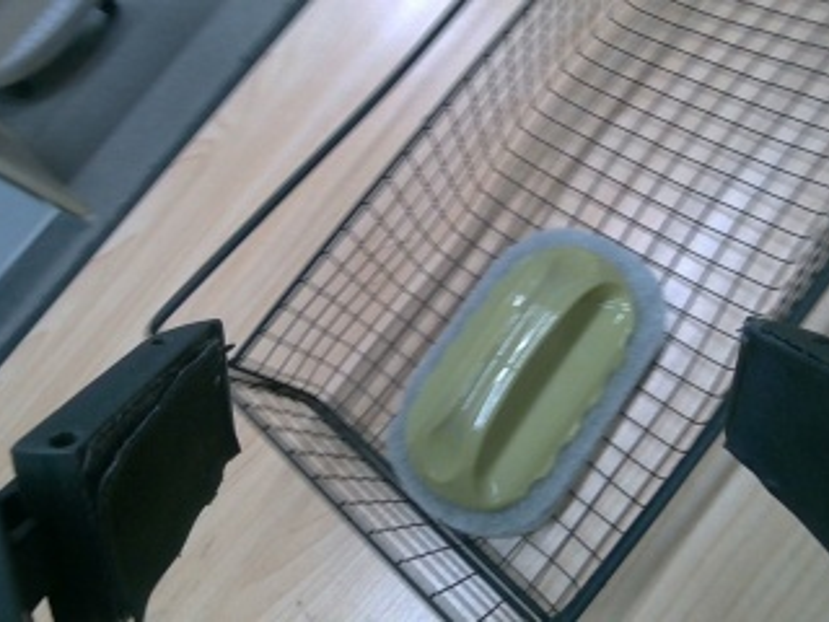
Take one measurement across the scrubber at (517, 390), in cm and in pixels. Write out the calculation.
Actual size ≈ 14.1 cm
Edges: (438, 516), (611, 242)
Size in the image = √((611 − 438)² + (516 − 242)²) = 324 px
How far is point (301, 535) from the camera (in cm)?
26.5
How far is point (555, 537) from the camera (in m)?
0.228
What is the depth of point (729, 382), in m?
0.227
